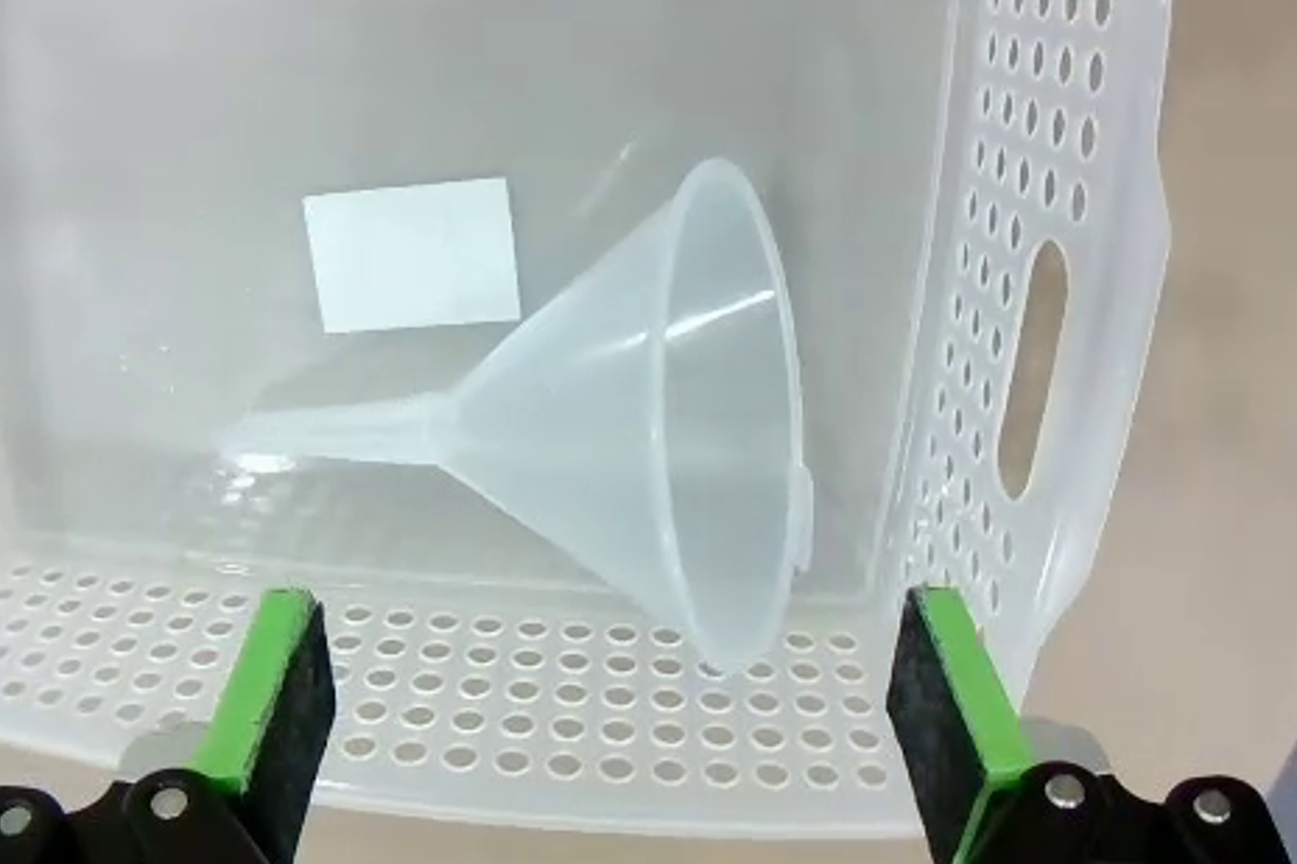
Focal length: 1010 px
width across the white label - 0.04 m
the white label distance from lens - 0.25 m
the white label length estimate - 0.05 m
